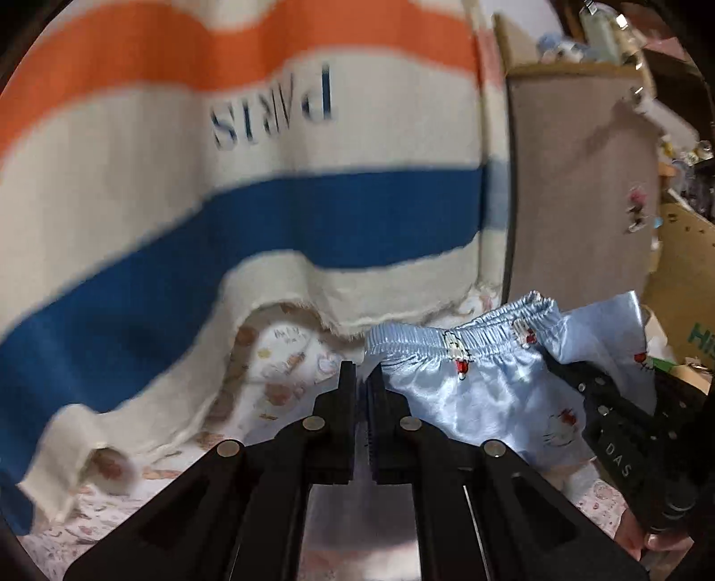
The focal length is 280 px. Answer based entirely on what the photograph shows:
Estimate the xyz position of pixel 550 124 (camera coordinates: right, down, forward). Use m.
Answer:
(0.238, -0.212, 0.221)

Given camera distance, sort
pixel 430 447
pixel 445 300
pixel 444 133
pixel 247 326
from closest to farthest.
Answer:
pixel 430 447 < pixel 444 133 < pixel 445 300 < pixel 247 326

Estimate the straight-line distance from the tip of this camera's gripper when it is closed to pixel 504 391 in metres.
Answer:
0.095

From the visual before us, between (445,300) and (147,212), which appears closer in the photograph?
(147,212)

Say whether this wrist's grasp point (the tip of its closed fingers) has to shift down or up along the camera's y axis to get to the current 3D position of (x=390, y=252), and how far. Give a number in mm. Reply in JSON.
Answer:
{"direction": "up", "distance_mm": 65}

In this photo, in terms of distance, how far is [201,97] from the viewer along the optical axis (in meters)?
0.126

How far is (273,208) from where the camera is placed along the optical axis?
0.660 feet

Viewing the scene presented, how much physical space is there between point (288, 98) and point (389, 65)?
6.8cm

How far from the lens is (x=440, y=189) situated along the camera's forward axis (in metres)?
0.177

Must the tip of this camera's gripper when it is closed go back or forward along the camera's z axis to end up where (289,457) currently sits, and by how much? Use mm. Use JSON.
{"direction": "back", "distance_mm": 68}

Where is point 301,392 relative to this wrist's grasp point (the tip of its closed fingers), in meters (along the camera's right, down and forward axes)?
(-0.050, 0.053, 0.111)

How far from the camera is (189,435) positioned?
129mm

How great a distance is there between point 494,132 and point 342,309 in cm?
20.4

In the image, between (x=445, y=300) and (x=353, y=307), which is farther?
(x=445, y=300)

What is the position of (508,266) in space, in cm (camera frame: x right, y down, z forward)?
(22.2, -4.5, 35.3)

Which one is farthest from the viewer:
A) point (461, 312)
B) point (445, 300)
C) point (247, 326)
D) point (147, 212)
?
point (461, 312)

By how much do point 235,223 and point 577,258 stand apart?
368mm

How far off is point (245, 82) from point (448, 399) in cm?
25.6

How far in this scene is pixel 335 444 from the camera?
73 millimetres

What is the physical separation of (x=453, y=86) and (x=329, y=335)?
0.266 m

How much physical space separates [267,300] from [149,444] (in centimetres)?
16.0

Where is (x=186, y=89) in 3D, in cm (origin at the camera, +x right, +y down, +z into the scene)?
(-10.4, -12.9, 10.8)

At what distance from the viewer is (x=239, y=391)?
0.231 meters

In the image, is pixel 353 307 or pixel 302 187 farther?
pixel 353 307

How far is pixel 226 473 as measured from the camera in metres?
0.054

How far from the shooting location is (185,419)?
0.127m

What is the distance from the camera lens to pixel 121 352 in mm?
98
